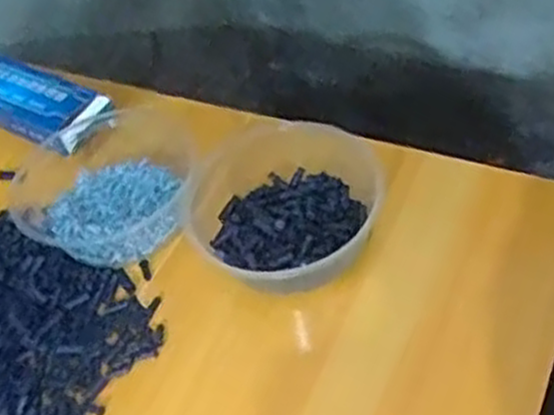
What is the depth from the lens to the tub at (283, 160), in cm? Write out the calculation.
Opposite edges: (183, 205), (382, 205)
Physical span across the line of sight ~ 15.0 cm
Span in the image = 382 - 183 = 199 px
Focal length ~ 800 px
Depth = focal length * physical span / span in the image = 800 * 15.0 / 199 = 60.3 cm
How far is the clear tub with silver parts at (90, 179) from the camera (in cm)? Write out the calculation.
Opposite edges: (8, 189), (184, 188)
Physical span across the line of sight ~ 13.8 cm
Span in the image = sqrt((184 - 8)**2 + (189 - 188)**2) = 176 px
Depth = focal length * physical span / span in the image = 800 * 13.8 / 176 = 62.7 cm
